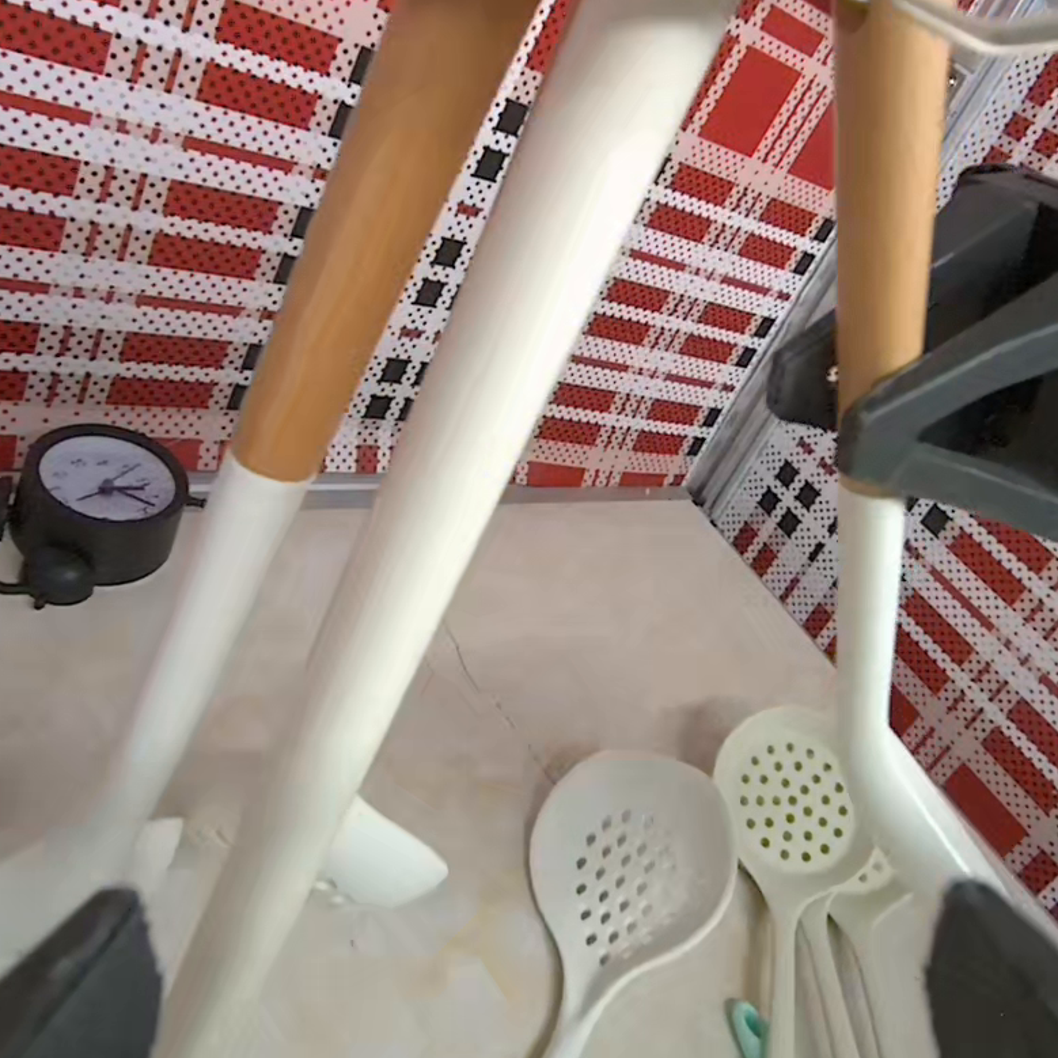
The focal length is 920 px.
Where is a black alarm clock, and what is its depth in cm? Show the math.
Location: (83, 511)
Edges: (24, 461), (131, 582)
Span in pixels = sqrt((131 - 24)^2 + (582 - 461)^2) = 162 px
Real span: about 8.2 cm
Depth = focal length * real span / span in pixels = 920 * 8.2 / 162 = 46.6 cm
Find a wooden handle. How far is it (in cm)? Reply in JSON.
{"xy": [337, 291], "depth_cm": 15.5}
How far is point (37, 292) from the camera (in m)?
0.520
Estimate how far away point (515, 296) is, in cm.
12.6
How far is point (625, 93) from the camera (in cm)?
11.7
